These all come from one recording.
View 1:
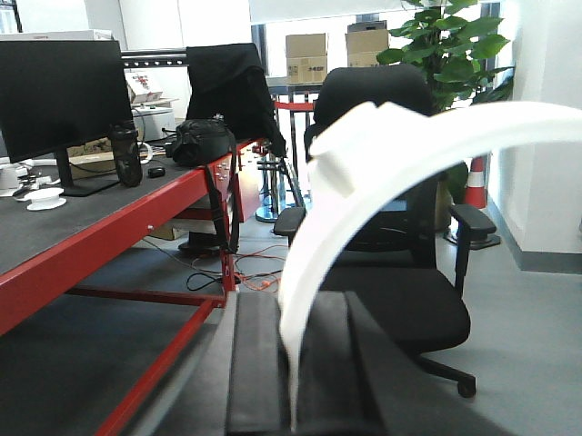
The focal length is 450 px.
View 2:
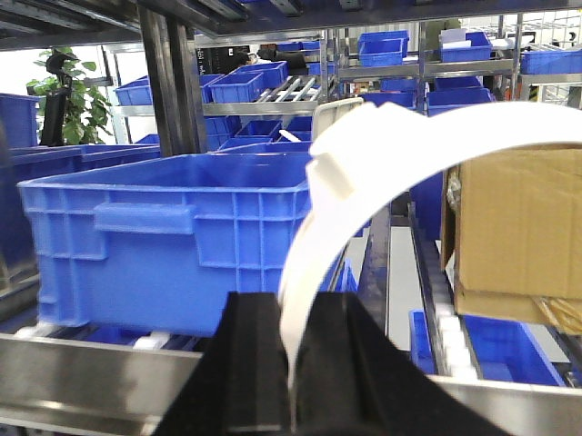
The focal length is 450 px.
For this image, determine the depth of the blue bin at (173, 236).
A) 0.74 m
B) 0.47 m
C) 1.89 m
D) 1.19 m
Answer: B
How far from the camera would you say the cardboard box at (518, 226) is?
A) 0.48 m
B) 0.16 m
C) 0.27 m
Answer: A
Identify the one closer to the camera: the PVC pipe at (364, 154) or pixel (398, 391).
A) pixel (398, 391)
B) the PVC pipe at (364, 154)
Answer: A
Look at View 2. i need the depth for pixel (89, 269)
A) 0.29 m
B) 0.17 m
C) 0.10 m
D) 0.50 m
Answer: D
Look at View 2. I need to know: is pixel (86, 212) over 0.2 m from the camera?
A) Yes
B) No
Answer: A
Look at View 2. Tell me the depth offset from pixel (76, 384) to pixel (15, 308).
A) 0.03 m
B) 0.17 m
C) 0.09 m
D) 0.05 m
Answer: B
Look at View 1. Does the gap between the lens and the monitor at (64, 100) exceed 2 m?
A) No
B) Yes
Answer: A
